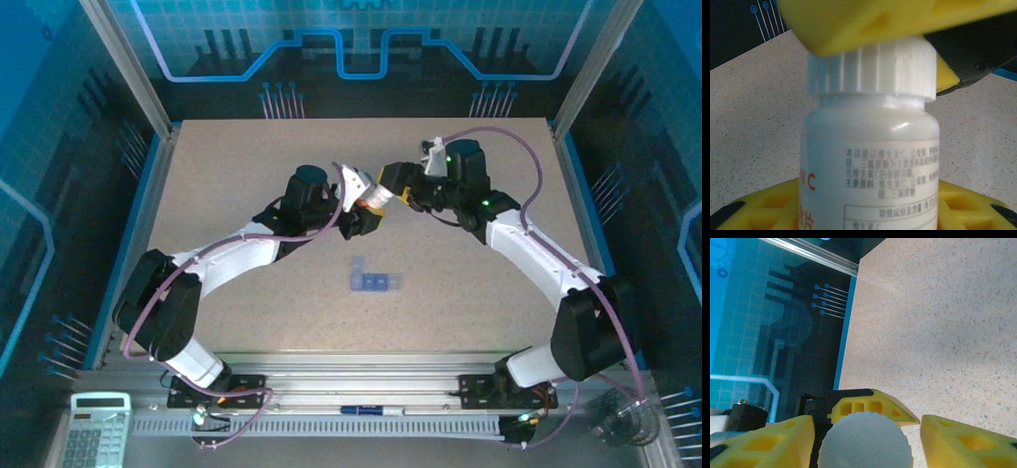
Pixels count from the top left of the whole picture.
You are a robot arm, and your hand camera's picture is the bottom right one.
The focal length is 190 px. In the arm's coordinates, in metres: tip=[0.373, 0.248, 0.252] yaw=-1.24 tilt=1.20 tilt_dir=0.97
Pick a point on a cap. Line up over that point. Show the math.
Cap: pixel (863, 442)
Going straight down, the gripper lands at: (866, 424)
Gap right in the image ≈ 0.003 m
Gap up in the image ≈ -0.009 m
Image right, in the arm's axes = (cos(yaw), sin(yaw)) = (cos(-1.24), sin(-1.24)) = (0.325, -0.946)
Image up, in the arm's axes = (-sin(yaw), cos(yaw)) = (0.946, 0.325)
Move = gap right · image right + gap up · image up = 0.003 · (0.325, -0.946) + (-0.009) · (0.946, 0.325) = (-0.008, -0.006) m
Target = tip + move = (0.373, 0.248) + (-0.008, -0.006) = (0.365, 0.242) m
Length of the move = √((-0.008)² + (-0.006)²) = 0.010 m
Lined up before the move (within 0.02 m)? 0.010 < 0.02, so yes
